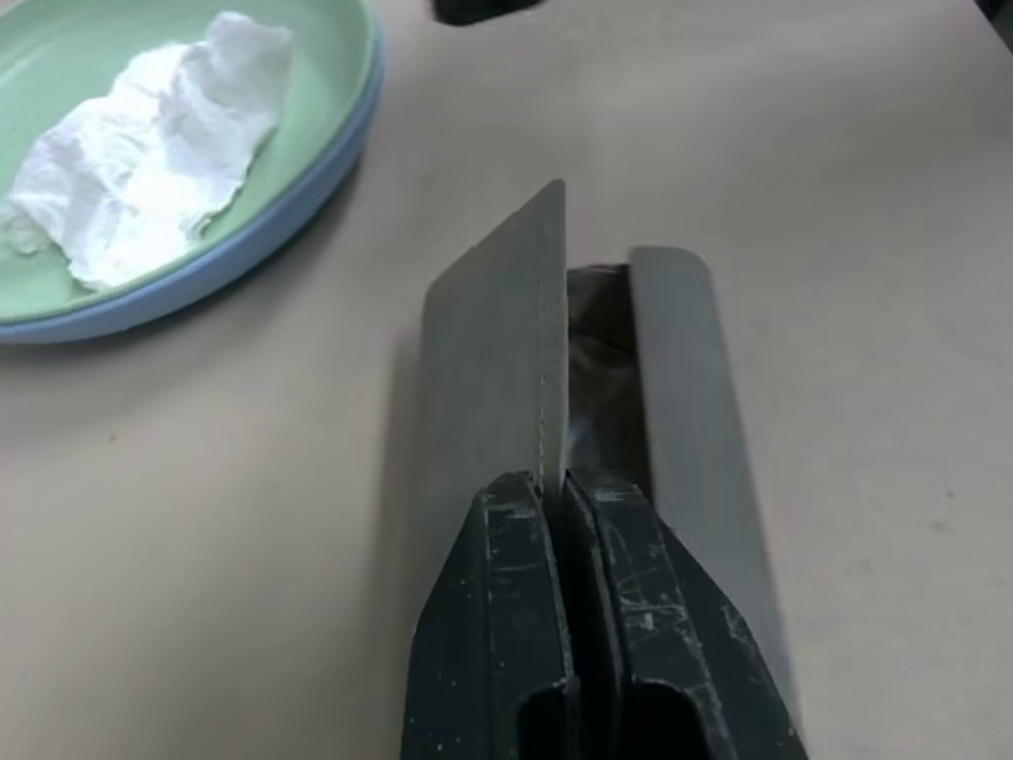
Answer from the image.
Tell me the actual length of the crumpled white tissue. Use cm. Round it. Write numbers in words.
Ten centimetres.
